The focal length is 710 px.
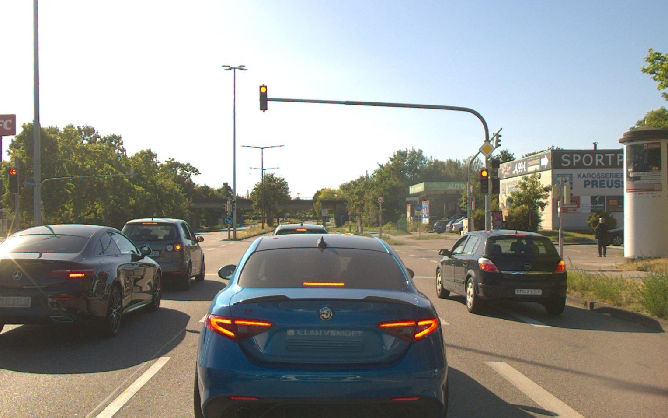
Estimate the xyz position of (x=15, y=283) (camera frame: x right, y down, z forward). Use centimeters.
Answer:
(-387, 86, 851)

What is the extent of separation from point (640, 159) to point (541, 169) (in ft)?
119

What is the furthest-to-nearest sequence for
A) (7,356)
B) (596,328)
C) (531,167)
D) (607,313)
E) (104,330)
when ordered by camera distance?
(531,167) > (607,313) > (596,328) > (104,330) > (7,356)

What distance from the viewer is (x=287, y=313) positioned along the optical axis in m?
4.54

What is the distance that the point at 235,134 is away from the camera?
61.5 meters

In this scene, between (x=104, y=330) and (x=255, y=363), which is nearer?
(x=255, y=363)

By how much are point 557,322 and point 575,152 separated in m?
47.4

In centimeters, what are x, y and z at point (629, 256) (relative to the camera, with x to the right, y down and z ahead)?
(956, 147, 2295)

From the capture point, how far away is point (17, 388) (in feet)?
21.3

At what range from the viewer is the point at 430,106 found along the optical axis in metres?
24.9

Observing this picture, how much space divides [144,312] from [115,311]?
8.64ft

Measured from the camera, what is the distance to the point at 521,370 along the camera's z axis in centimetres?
756

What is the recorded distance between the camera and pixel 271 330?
4.53m

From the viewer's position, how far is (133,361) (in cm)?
781

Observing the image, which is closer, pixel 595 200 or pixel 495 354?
pixel 495 354

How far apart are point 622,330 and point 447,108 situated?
1508 cm

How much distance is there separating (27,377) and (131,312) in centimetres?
343

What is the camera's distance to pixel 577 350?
8977 millimetres

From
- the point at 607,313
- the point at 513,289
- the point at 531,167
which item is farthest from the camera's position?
the point at 531,167

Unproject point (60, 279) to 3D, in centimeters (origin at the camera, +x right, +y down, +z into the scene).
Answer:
(-332, 82, 849)

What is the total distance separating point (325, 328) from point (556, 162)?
178 ft

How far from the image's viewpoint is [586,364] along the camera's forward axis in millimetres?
7978

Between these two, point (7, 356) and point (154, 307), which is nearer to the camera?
point (7, 356)
